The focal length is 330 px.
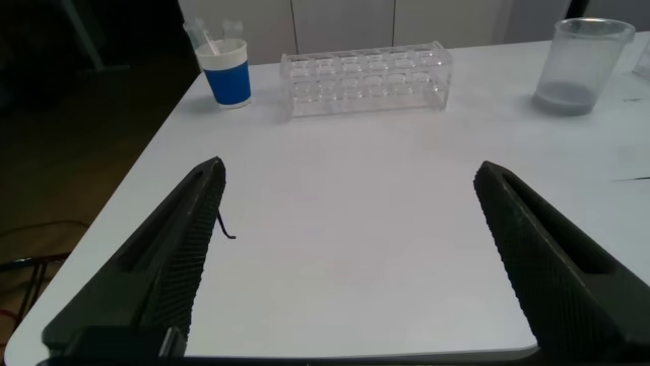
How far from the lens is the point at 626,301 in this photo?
0.215 ft

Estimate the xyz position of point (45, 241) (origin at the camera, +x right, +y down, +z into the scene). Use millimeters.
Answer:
(-1226, 267, 1455)

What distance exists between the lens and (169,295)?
75mm

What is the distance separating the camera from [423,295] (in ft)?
0.870

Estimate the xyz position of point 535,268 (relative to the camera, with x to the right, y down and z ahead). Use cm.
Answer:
(5.6, 2.2, 8.4)

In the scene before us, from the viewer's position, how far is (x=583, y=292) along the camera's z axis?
68 millimetres

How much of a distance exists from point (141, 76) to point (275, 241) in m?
3.151

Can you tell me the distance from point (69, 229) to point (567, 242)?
1.873 meters

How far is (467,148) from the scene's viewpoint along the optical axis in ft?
1.328

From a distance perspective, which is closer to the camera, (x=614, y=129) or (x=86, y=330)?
(x=86, y=330)

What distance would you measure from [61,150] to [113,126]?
0.337 meters

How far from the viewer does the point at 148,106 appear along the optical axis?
2429mm

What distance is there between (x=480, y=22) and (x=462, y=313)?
1149 millimetres

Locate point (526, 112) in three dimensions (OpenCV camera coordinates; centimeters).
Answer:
(29.2, -9.8, 45.8)

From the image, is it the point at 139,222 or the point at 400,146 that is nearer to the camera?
the point at 139,222

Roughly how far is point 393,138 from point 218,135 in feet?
0.817

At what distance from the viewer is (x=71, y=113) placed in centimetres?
246.1

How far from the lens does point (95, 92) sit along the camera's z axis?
272.6 cm

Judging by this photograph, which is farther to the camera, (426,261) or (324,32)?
(324,32)

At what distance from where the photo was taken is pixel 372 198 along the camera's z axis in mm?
353

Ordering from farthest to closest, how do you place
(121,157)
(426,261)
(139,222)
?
(121,157), (139,222), (426,261)

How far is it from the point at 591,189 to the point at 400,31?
1.163 meters

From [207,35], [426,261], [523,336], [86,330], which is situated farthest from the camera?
[207,35]
